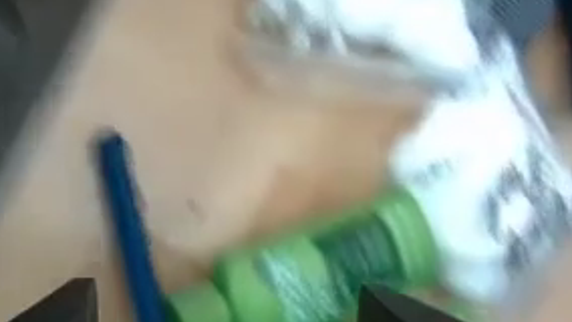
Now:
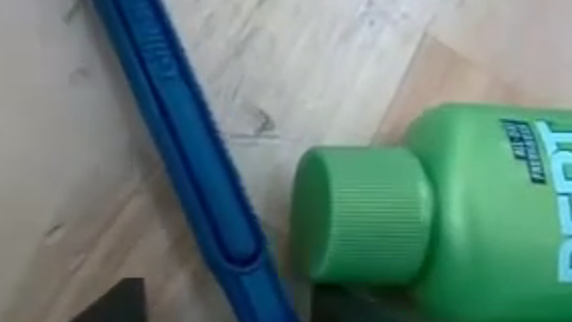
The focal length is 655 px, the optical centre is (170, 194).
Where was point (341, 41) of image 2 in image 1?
[237, 168]
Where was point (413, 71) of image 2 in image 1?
[272, 183]
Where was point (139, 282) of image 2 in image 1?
on the gripper
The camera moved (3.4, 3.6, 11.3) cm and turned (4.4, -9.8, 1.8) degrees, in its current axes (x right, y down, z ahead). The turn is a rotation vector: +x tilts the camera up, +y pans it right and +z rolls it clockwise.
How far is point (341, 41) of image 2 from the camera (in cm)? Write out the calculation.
In image 1: (237, 168)
Lens distortion: small
With the camera's turn undone = (237, 168) rotated by (-4.4, 9.8, -1.8) degrees = (353, 214)
Shift in y = 214 - 41 = 173 px
Pixels from centre = 214 - 194 = 20 px
Depth = (focal length × move down - pixels from centre × move ahead) / shift = (655 × 3.6 - 20 × 11.3) / 173 = (2358 - 226) / 173 = 2132 / 173 = 12.3 cm
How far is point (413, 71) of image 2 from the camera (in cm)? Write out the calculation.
In image 1: (272, 183)
Lens distortion: small
With the camera's turn undone = (272, 183) rotated by (-4.4, 9.8, -1.8) degrees = (392, 229)
Shift in y = 229 - 71 = 158 px
Pixels from centre = 229 - 194 = 35 px
Depth = (focal length × move down - pixels from centre × move ahead) / shift = (655 × 3.6 - 35 × 11.3) / 158 = (2358 - 395.5) / 158 = 1962.5 / 158 = 12.4 cm
